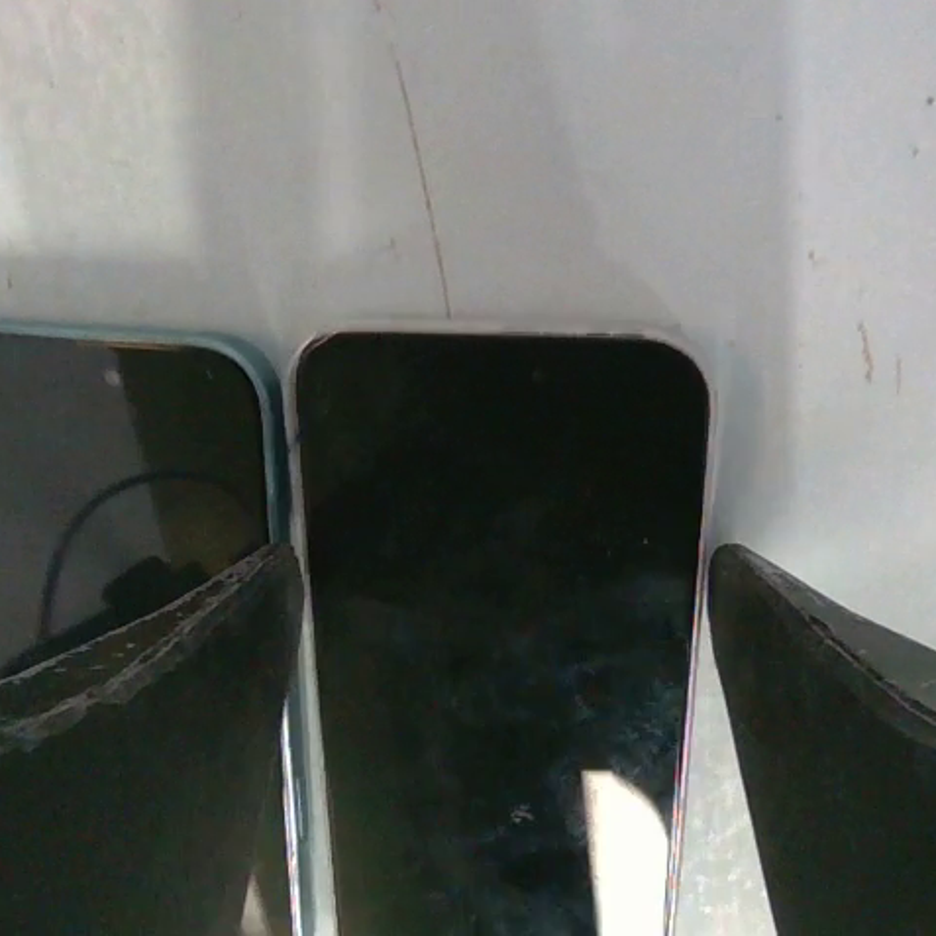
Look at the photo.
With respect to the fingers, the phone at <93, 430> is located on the left.
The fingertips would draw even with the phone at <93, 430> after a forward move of 2 cm.
